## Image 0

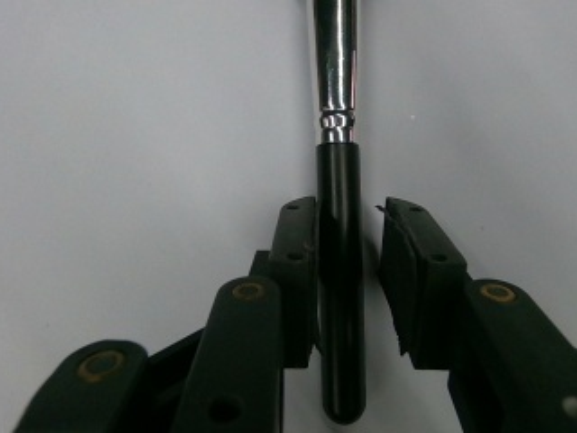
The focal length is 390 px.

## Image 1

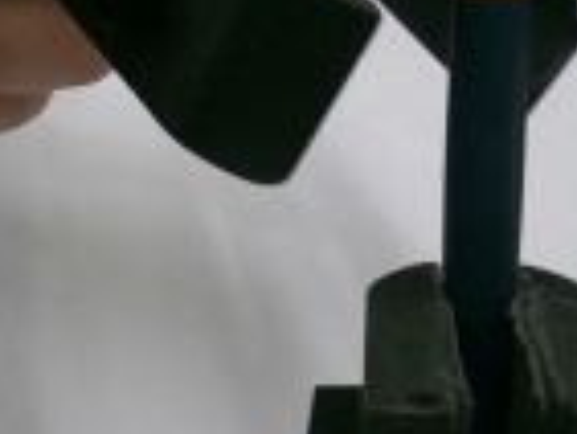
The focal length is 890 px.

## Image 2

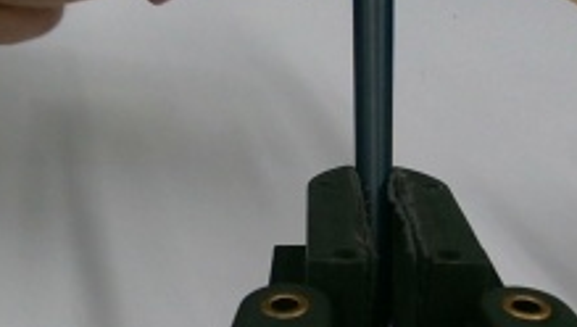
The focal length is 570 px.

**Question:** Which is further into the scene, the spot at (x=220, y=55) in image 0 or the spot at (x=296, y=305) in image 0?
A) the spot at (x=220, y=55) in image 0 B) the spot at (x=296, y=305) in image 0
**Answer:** A

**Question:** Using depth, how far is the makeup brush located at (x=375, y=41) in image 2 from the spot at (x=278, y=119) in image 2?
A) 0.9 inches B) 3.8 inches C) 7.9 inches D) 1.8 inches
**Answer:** C

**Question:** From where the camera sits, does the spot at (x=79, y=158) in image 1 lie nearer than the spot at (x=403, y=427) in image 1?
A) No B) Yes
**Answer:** A

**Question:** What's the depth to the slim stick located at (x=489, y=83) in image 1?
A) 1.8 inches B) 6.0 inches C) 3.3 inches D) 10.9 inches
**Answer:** C

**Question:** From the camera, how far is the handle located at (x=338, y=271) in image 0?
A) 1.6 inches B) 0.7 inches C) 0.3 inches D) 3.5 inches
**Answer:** D

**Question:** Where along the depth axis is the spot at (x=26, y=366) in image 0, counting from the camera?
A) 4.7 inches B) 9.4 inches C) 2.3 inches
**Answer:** A

